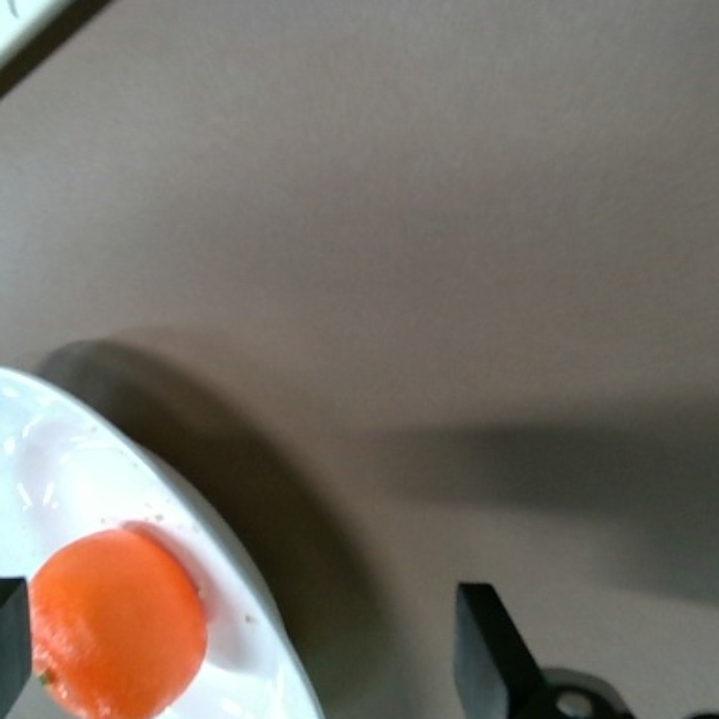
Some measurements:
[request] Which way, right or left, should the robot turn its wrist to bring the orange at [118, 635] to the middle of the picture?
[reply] Left
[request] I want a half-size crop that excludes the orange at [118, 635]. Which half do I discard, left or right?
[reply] Left
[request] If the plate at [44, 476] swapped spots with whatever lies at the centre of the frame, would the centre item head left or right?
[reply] Left
